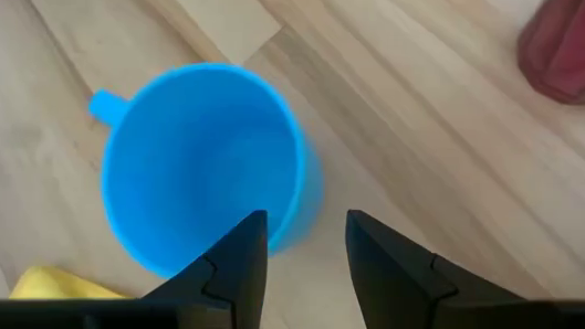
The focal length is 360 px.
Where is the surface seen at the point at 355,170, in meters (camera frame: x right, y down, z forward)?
(0.038, 0.004, 0.218)

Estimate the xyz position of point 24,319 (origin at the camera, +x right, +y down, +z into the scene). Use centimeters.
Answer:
(-2.7, 1.5, 3.4)

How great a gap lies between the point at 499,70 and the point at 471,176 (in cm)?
6.4

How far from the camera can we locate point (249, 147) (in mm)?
213

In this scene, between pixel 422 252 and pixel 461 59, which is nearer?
pixel 422 252

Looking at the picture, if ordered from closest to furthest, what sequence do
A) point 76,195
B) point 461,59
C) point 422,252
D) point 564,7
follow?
point 422,252 → point 564,7 → point 461,59 → point 76,195

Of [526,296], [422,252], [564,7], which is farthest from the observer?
[526,296]

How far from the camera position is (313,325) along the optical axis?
8.20 inches

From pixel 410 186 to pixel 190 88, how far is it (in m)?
0.133

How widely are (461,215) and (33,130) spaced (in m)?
0.312

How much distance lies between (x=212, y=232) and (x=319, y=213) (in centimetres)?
6.4

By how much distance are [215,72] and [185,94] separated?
2.1 centimetres

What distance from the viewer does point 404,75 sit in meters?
0.221

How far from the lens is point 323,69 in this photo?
232mm

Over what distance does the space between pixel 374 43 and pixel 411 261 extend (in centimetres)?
18.4

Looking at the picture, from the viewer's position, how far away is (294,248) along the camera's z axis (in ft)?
0.714

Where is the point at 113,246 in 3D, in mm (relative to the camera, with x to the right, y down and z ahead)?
(-125, 57, 243)

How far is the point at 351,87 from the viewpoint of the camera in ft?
0.743

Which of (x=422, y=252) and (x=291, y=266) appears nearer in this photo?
(x=422, y=252)

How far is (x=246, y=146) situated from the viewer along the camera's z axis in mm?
213

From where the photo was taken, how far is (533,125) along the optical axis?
0.202 metres

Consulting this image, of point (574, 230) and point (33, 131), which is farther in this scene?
point (33, 131)

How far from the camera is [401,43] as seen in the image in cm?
22.4
